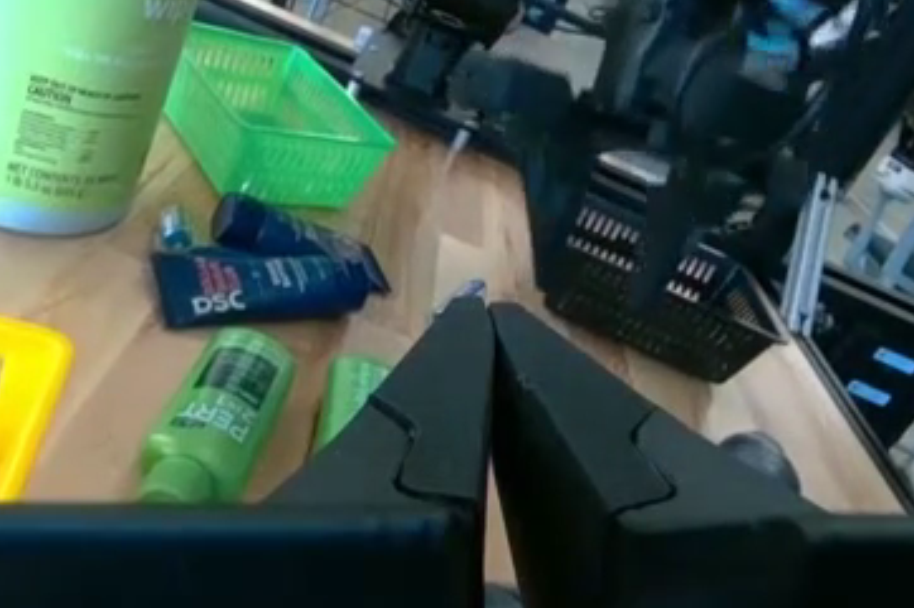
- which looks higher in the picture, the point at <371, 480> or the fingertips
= the fingertips
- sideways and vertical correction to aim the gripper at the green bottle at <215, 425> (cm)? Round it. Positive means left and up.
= (8, -12)
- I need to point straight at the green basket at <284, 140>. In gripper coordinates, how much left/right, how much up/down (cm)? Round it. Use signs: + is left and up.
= (8, -7)
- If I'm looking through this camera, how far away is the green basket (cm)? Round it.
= 48
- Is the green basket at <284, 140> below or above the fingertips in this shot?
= above
